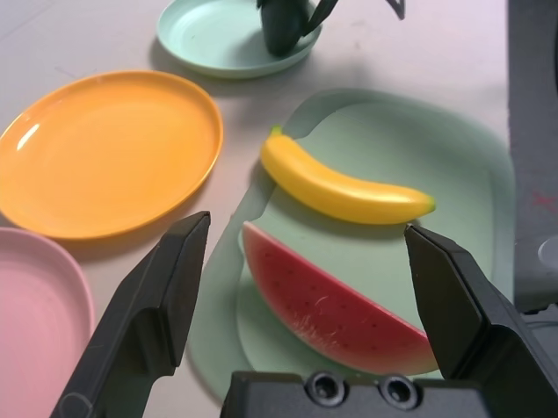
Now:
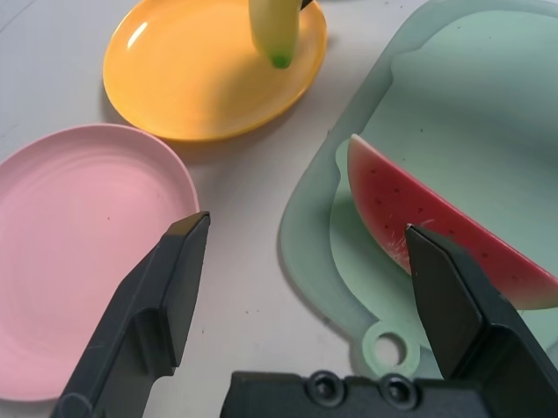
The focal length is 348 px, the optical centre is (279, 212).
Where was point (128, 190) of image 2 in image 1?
[12, 298]
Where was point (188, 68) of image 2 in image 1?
[86, 164]
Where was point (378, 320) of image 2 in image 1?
hidden
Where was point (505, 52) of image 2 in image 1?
[375, 137]
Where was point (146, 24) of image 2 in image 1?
[38, 125]
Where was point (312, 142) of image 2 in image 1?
[215, 228]
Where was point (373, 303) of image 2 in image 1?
hidden
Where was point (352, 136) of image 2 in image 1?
[244, 223]
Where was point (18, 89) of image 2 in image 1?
out of view
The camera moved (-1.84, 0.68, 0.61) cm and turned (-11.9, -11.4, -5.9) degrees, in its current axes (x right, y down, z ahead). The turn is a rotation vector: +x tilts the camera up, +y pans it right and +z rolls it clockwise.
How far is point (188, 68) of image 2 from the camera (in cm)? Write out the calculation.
In image 1: (86, 164)
Lens distortion: small
Without the rotation = (86, 164) rotated by (11.9, 11.4, 5.9) degrees = (170, 78)
Shift in x = 170 - 188 = -18 px
Pixels from centre = 170 - 279 = -109 px
Depth = (focal length * move right - pixels from centre * move ahead) / shift = (348 * (-1.84) - (-109) * 0.61) / (-18) = (-640.32 - (-66.49)) / (-18) = -573.83 / (-18) = 31.9 cm
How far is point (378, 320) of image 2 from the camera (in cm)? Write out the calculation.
In image 1: hidden, so can't triangulate
Depth by eye ≈ 20.3 cm
